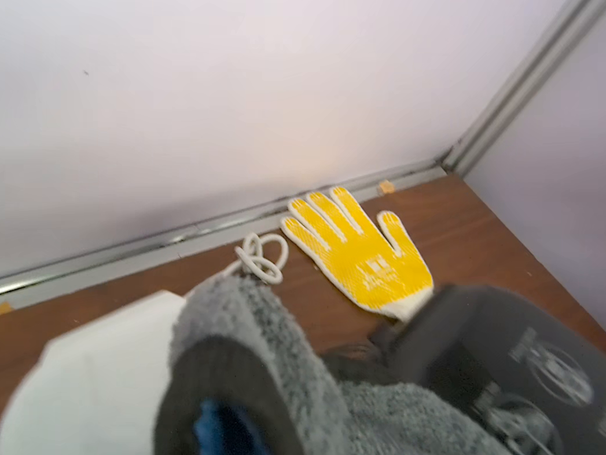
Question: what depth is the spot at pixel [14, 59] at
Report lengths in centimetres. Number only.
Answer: 20.6

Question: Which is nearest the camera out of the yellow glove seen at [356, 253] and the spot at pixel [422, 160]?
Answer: yellow glove seen at [356, 253]

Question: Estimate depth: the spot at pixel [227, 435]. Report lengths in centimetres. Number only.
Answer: 6.3

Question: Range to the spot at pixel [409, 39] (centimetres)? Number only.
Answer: 38.9

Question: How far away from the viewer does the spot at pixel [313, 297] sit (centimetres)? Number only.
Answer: 43.4

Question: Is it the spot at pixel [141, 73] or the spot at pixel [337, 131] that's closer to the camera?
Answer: spot at pixel [141, 73]

